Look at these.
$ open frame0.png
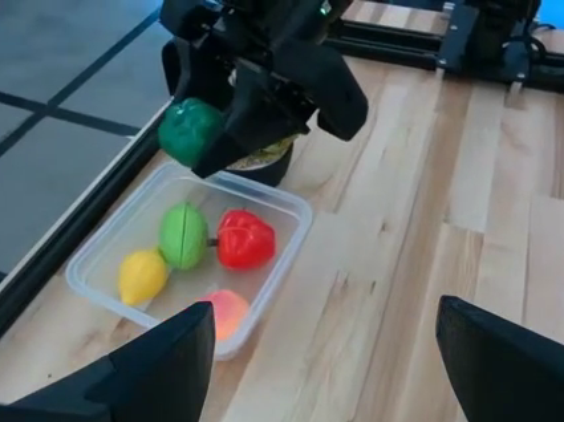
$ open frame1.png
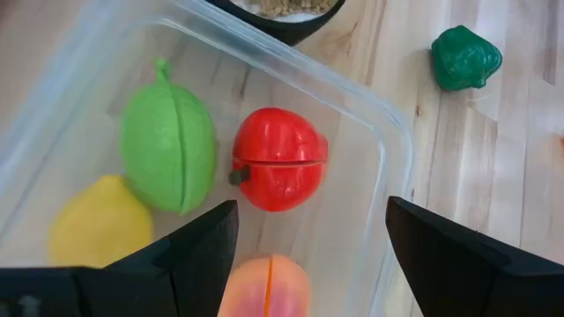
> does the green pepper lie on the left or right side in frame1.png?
Right
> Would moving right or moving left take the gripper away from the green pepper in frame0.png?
Right
